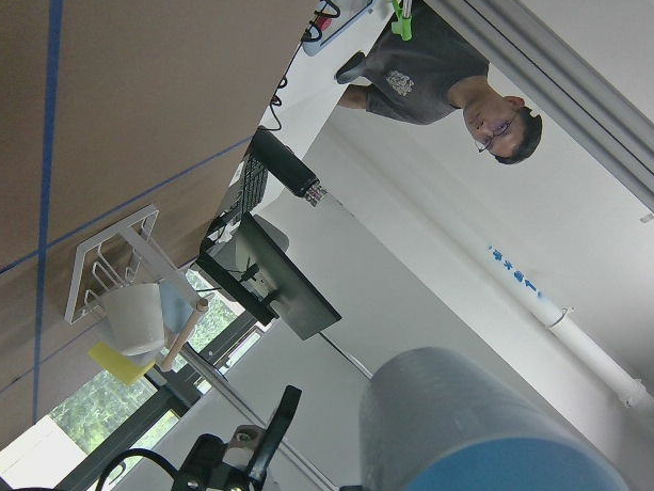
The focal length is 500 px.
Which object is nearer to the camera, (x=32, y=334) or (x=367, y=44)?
(x=32, y=334)

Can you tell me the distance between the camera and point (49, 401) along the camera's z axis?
1.13 meters

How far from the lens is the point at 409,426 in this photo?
5.70 inches

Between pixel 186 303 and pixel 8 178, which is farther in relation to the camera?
pixel 186 303

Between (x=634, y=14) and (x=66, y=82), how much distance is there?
233.4cm

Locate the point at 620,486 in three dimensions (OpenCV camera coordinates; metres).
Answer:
(0.082, 0.068, 0.137)

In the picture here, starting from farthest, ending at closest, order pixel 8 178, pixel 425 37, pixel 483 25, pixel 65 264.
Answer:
pixel 425 37, pixel 65 264, pixel 483 25, pixel 8 178

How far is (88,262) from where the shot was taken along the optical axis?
0.72 meters

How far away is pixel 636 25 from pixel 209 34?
217.7 centimetres

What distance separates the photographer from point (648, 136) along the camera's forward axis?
1.723 ft

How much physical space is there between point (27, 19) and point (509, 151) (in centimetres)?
148.8

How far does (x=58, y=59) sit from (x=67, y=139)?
0.10 m

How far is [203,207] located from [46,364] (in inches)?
16.05

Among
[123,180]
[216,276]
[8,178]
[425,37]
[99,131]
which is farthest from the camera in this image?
[425,37]

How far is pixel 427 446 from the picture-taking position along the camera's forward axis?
0.440 ft

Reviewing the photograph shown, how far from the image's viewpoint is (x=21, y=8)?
332mm

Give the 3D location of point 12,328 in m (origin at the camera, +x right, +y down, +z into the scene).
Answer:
(-0.436, 0.115, 0.689)

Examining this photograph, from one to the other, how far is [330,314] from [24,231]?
0.66 meters

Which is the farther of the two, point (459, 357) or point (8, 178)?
point (8, 178)

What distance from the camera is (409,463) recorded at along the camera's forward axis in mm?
133

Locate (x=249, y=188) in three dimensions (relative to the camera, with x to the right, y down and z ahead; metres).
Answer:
(-0.223, -0.163, 1.423)

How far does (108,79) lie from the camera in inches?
17.93

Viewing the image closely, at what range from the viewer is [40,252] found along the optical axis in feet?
1.95
